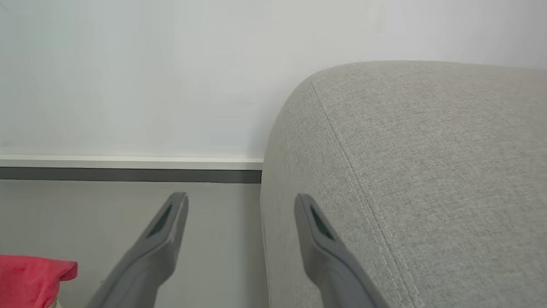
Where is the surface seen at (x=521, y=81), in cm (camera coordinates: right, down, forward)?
(24.4, -7.2, 29.1)

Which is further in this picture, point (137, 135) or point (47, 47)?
point (137, 135)

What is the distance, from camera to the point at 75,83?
1.493 feet

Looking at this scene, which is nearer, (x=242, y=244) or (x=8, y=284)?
(x=8, y=284)

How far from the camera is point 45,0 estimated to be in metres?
0.379

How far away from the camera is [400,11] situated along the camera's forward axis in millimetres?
462

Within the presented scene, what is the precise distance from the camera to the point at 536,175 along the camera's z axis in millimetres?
179

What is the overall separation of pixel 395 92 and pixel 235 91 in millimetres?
302

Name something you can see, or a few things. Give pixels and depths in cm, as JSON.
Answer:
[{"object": "pale wall", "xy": [57, 45], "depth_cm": 41.7}]

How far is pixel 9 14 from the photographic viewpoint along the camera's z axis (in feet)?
1.244

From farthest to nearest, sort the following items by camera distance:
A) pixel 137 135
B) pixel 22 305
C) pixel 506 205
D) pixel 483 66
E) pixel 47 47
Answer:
pixel 137 135 → pixel 47 47 → pixel 483 66 → pixel 22 305 → pixel 506 205

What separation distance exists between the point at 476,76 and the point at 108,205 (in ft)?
2.038

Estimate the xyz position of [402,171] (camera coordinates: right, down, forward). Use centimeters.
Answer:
(8.7, 1.2, 19.5)

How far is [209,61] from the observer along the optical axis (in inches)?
18.42

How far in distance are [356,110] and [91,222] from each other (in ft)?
1.703

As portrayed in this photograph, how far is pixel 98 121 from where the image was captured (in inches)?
19.79

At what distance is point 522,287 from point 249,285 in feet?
1.293

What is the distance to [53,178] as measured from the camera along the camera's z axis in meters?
0.556
